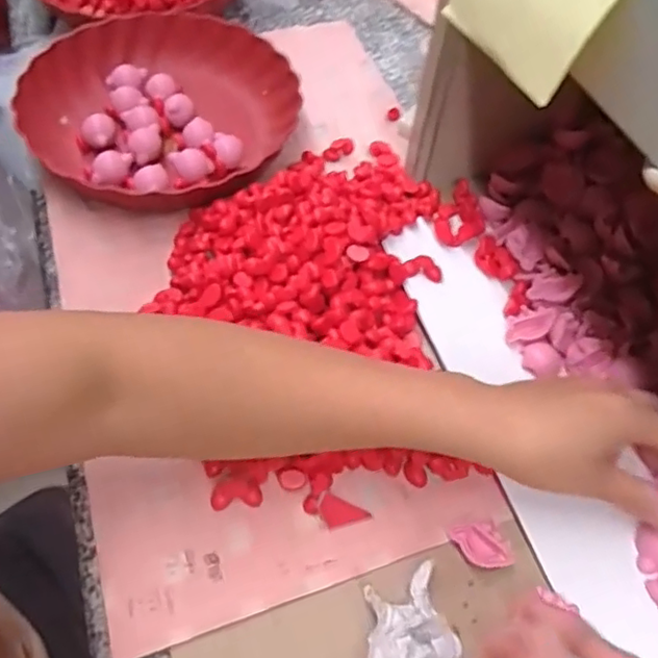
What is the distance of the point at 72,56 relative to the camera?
0.571 m

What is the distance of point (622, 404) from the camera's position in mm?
349

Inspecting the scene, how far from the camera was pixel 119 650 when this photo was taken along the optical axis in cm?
35.6

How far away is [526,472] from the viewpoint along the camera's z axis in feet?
1.138

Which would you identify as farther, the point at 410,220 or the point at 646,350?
the point at 410,220

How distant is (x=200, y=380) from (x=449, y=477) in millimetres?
185

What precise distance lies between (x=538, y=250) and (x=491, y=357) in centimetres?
9.5

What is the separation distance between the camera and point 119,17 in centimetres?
59.5

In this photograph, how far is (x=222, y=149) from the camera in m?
0.539

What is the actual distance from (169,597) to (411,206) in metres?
0.333

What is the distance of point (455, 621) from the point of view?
1.240 feet

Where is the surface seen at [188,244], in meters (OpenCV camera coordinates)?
(-0.112, -0.068, 0.493)

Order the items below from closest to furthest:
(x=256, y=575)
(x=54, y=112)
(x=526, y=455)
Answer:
(x=526, y=455)
(x=256, y=575)
(x=54, y=112)

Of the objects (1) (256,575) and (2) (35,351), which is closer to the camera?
(2) (35,351)

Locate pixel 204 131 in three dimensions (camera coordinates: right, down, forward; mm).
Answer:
(-113, -179, 552)

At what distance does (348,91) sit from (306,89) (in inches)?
1.67

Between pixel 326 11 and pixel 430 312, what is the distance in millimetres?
438

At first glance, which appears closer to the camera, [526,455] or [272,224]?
[526,455]

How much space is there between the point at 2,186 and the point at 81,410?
3.333 feet

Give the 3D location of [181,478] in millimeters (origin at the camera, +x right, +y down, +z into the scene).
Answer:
(-95, 95, 409)

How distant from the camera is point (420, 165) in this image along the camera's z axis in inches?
20.36

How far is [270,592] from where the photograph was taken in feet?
1.232

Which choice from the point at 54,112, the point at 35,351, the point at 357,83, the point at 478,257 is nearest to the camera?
the point at 35,351
